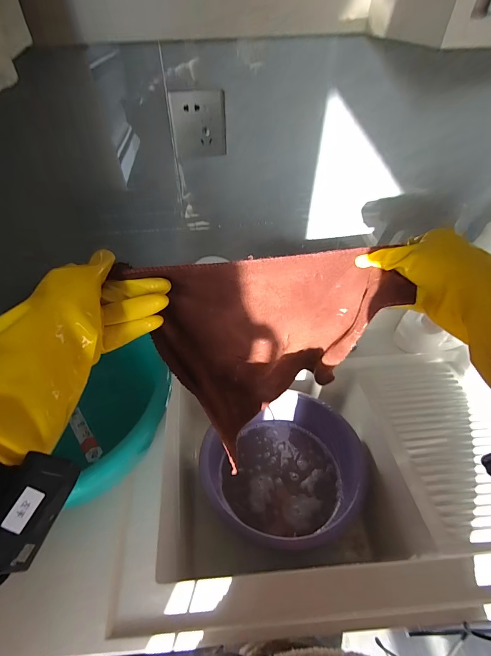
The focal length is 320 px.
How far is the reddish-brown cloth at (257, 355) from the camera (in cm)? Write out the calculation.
Edges: (229, 458), (412, 284)
Real size ≈ 34.6 cm
Size in pixels = √((412 − 229)² + (458 − 284)²) = 253 px
Distance from the camera = focal length × real size / size in pixels = 320 × 34.6 / 253 = 43.8 cm
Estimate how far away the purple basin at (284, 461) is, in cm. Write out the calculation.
Edges: (199, 470), (369, 470)
Real size ≈ 38.5 cm
Size in pixels = 369 − 199 = 170 px
Distance from the camera = focal length × real size / size in pixels = 320 × 38.5 / 170 = 72.5 cm
